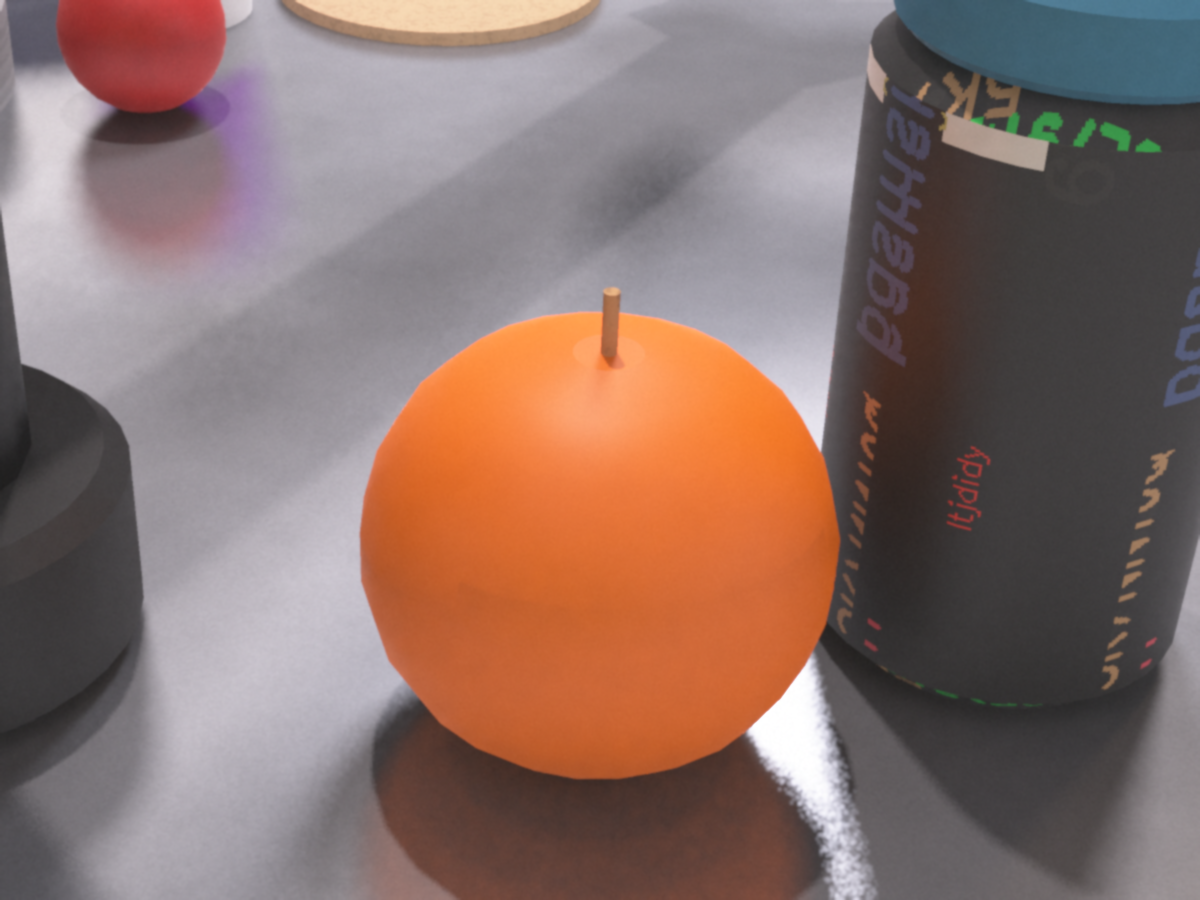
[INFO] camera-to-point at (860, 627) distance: 33.8 cm
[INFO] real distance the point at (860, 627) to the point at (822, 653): 1.3 cm
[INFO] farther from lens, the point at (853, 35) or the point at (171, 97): the point at (853, 35)
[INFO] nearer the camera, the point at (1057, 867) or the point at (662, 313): the point at (1057, 867)
